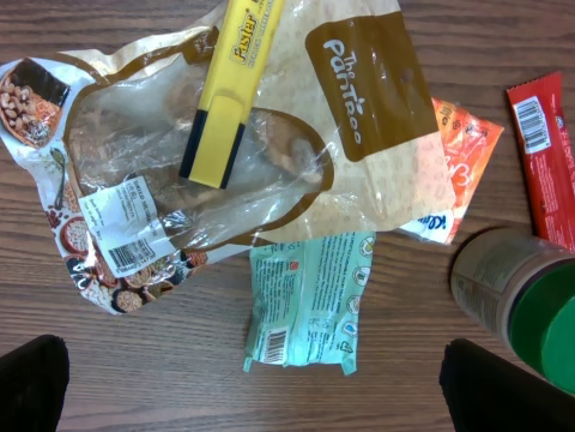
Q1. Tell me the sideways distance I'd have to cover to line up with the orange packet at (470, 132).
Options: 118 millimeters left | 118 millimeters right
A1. 118 millimeters right

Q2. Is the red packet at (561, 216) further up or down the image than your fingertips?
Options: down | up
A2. up

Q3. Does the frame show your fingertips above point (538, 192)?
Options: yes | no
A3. no

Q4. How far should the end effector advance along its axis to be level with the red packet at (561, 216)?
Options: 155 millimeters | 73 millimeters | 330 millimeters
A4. 155 millimeters

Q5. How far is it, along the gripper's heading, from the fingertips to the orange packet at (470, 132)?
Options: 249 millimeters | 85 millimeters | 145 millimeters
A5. 145 millimeters

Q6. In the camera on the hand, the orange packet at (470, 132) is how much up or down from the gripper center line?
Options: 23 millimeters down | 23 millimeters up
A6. 23 millimeters up

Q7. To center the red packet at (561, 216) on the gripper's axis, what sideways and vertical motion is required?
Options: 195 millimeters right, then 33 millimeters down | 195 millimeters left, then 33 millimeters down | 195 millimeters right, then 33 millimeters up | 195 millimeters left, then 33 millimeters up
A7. 195 millimeters right, then 33 millimeters down

